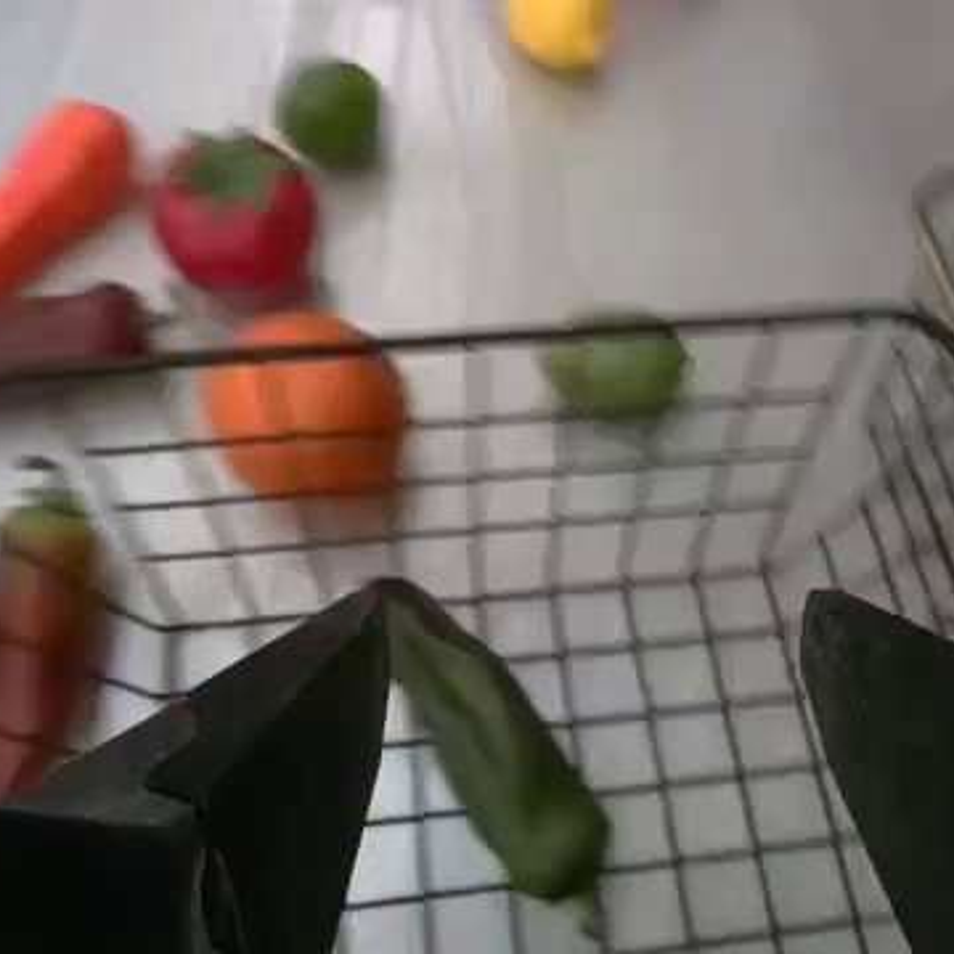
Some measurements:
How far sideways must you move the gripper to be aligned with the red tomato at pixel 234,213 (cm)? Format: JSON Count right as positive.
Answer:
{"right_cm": -12.1}
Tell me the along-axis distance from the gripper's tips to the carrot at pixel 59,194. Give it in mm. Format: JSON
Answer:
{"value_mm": 297}
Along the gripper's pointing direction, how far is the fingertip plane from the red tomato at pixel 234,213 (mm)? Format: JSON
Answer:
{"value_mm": 252}
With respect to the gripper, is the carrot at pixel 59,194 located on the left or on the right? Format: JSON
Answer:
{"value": "left"}
